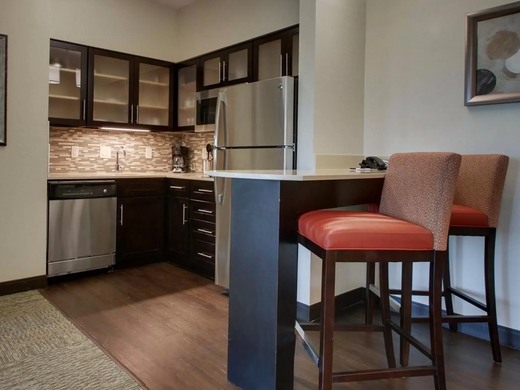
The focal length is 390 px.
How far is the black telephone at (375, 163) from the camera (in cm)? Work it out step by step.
Opposite edges: (359, 163), (387, 166)
Physical span across the view ≈ 17.6 cm
Span in the image = √((387 − 359)² + (166 − 163)²) = 28 px
Depth = focal length × physical span / span in the image = 390 × 17.6 / 28 = 245.1 cm
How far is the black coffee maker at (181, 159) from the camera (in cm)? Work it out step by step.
Opposite edges: (180, 145), (180, 172)
Physical span across the view ≈ 31.7 cm
Span in the image = 172 − 145 = 27 px
Depth = focal length × physical span / span in the image = 390 × 31.7 / 27 = 457.9 cm
